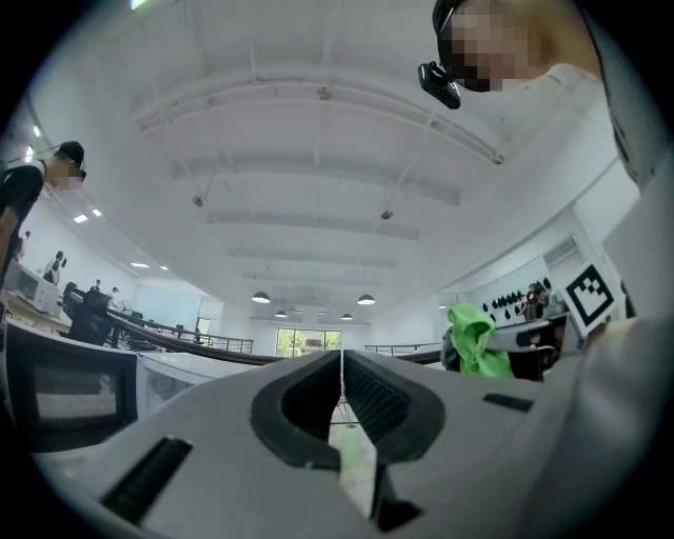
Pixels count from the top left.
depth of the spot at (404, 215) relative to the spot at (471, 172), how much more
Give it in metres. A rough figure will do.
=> 1.2 metres.
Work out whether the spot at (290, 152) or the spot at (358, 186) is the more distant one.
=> The spot at (358, 186).
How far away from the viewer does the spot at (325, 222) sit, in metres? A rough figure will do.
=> 3.5 metres.
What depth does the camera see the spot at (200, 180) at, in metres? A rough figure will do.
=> 2.1 metres.
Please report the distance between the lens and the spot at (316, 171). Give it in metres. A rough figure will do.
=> 2.3 metres.
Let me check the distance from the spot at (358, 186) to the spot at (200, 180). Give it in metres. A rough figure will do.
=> 2.9 metres.
